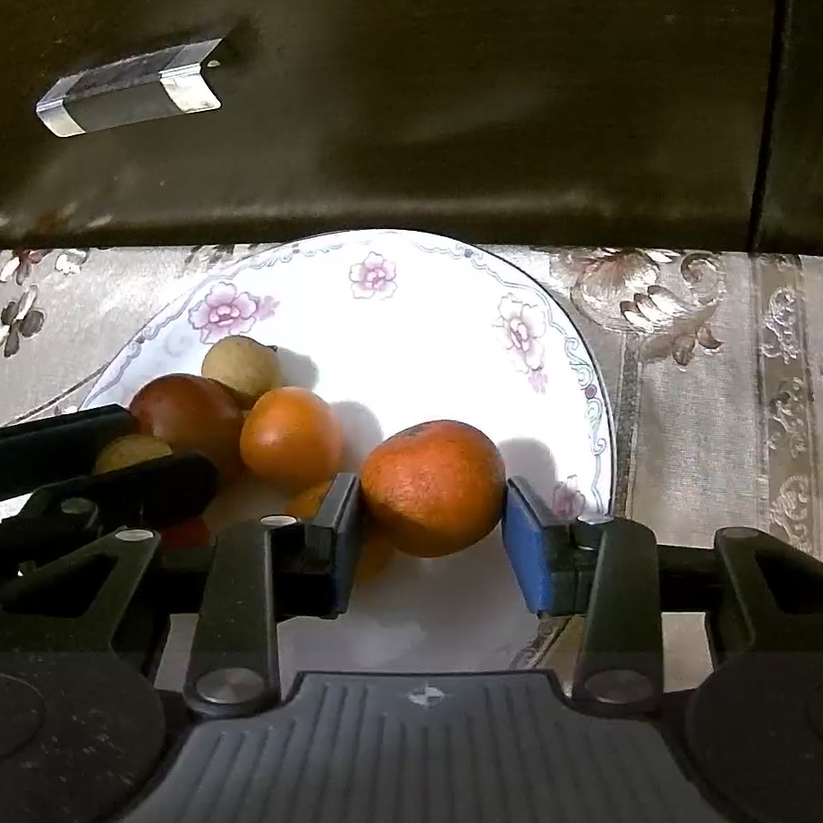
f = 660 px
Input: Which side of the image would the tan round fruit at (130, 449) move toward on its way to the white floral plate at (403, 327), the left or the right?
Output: Right
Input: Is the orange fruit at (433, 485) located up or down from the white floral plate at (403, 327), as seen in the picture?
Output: Down
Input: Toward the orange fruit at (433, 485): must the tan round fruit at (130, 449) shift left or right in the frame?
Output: Right
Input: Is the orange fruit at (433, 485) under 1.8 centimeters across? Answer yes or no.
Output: No
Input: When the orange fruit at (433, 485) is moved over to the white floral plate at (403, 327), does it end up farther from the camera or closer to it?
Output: Farther
